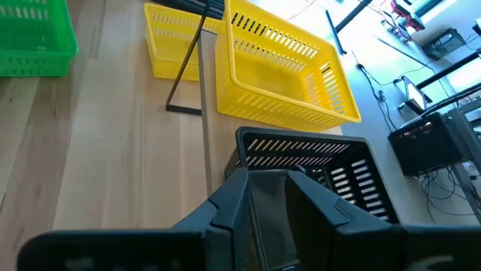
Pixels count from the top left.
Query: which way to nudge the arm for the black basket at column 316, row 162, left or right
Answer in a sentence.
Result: Aligning the TCP with the black basket at column 316, row 162 requires a shift to the right.
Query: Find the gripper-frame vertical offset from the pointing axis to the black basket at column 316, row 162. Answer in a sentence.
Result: The up/down move of the end effector in its own frame that lines it up with the black basket at column 316, row 162 is 6.1 cm down.
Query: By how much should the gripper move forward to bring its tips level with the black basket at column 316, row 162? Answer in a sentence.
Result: Ignoring sideways offset, the black basket at column 316, row 162 is ahead of the fingertips along the gripper's axis by 13.5 cm.
